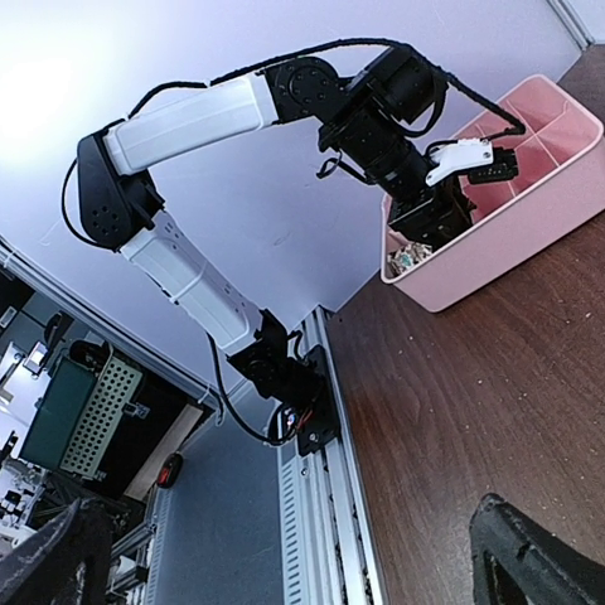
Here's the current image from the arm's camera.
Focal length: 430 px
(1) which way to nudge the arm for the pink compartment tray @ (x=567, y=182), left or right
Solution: Right for the pink compartment tray @ (x=567, y=182).
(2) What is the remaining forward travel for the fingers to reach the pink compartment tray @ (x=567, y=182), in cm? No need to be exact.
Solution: Something like 30 cm.
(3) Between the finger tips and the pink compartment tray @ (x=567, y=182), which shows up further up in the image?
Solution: In the image, the pink compartment tray @ (x=567, y=182) appears further up.
